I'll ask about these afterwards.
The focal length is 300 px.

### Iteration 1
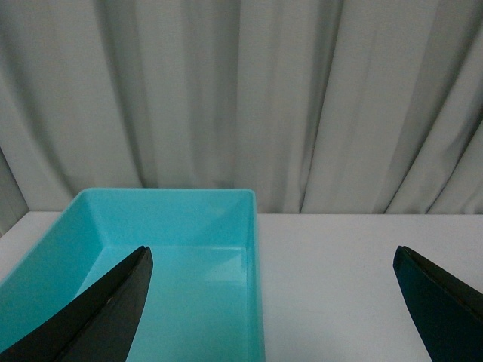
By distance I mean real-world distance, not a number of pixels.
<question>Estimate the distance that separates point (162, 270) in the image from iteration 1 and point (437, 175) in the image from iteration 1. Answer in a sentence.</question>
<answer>The real-world distance between point (162, 270) in the image from iteration 1 and point (437, 175) in the image from iteration 1 is approximately 471 millimetres.</answer>
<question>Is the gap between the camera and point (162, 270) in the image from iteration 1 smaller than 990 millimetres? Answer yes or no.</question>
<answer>Yes</answer>

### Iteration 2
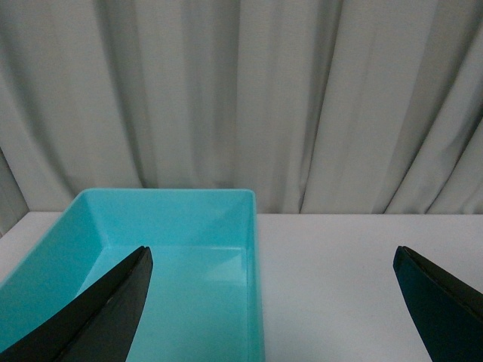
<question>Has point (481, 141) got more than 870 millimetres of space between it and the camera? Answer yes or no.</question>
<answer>No</answer>

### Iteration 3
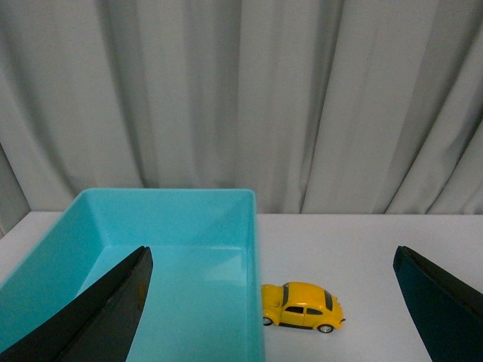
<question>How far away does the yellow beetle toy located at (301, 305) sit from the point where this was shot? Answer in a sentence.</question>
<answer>The distance between the lens and the yellow beetle toy located at (301, 305) is 339 millimetres.</answer>
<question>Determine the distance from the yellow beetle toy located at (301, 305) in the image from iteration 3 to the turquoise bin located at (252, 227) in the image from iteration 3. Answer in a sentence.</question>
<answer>The Euclidean distance from the yellow beetle toy located at (301, 305) in the image from iteration 3 to the turquoise bin located at (252, 227) in the image from iteration 3 measures 105 millimetres.</answer>
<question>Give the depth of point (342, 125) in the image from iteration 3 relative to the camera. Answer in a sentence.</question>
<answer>The camera's distance to point (342, 125) in the image from iteration 3 comes out to 443 millimetres.</answer>
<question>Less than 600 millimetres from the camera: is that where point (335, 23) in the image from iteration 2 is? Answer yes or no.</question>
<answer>Yes</answer>
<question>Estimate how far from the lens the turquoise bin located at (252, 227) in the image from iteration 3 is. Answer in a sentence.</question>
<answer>The depth of the turquoise bin located at (252, 227) in the image from iteration 3 is 367 millimetres.</answer>
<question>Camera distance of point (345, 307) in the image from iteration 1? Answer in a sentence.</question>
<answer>The distance between the lens and point (345, 307) in the image from iteration 1 is 383 millimetres.</answer>
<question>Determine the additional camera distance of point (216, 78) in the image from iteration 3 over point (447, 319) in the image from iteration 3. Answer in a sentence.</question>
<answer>From the camera, point (216, 78) in the image from iteration 3 is more distant than point (447, 319) in the image from iteration 3 by 346 millimetres.</answer>
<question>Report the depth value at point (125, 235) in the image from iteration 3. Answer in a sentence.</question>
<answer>Relative to the camera, point (125, 235) in the image from iteration 3 sits at a depth of 454 millimetres.</answer>
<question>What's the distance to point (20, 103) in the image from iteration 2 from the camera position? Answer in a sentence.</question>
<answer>From where the picture was taken, point (20, 103) in the image from iteration 2 is about 424 millimetres away.</answer>
